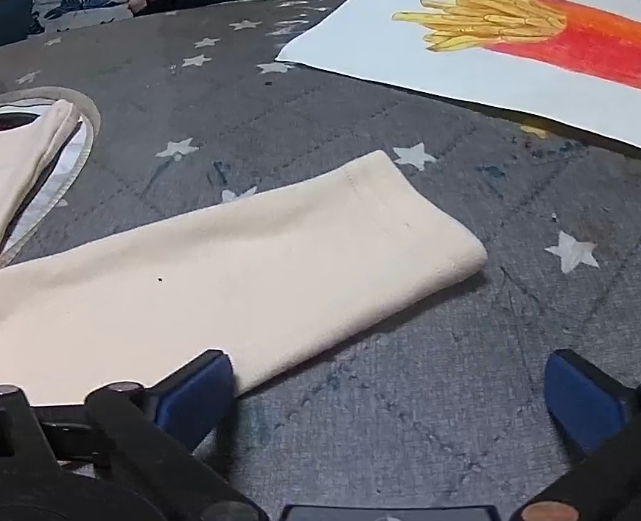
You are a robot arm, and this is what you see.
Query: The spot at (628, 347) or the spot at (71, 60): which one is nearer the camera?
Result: the spot at (628, 347)
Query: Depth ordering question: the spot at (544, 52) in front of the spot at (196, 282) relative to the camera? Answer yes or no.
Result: no
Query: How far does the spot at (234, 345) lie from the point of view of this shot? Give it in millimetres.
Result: about 175 millimetres
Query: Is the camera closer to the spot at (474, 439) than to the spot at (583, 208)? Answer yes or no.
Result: yes
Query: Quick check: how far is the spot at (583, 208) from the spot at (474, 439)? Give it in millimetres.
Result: about 124 millimetres
